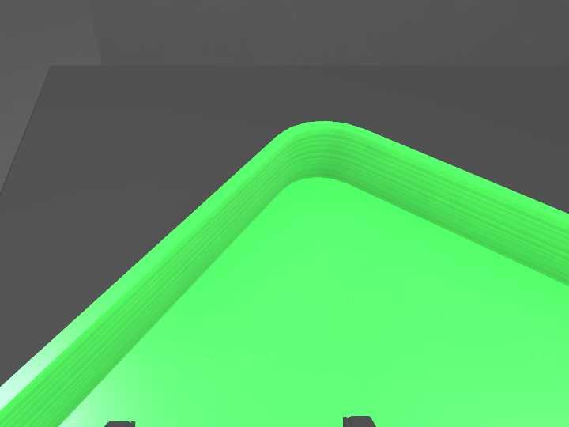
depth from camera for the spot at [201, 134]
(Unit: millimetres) Roughly 308 millimetres.
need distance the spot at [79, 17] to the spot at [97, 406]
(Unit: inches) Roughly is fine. Roughly 89 inches.
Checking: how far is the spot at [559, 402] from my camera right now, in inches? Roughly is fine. Roughly 8 inches.
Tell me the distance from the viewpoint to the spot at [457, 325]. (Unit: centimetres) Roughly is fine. Roughly 22 centimetres.
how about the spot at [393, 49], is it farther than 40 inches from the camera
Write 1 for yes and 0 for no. 0
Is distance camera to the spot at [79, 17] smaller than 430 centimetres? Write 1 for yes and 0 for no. 1
